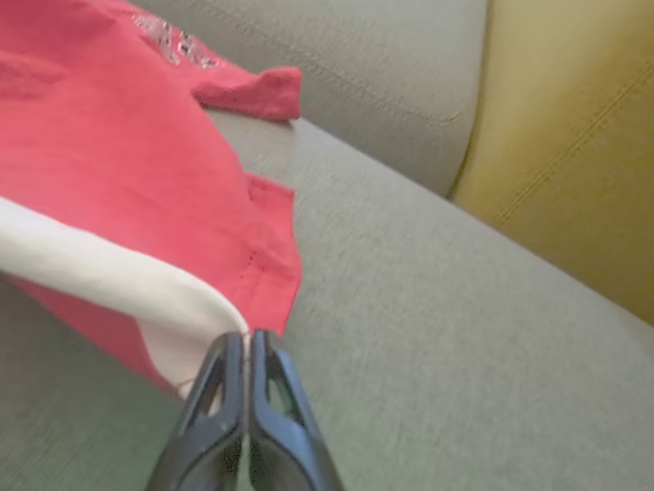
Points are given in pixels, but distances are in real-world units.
Could you work out the distance between point column 434, row 314 and point column 246, row 146? A rough figure will do. Answer: 12cm
please estimate depth for point column 434, row 314
A rough figure will do. Answer: 24cm
What depth would a depth sensor at the camera report for point column 334, row 428? A rough figure will do. Answer: 17cm
From where the camera sits, does point column 357, row 72 lie nearer than point column 123, row 124? (Y/N) Answer: N
hey which is further back, point column 246, row 146 or point column 530, row 212 Answer: point column 530, row 212
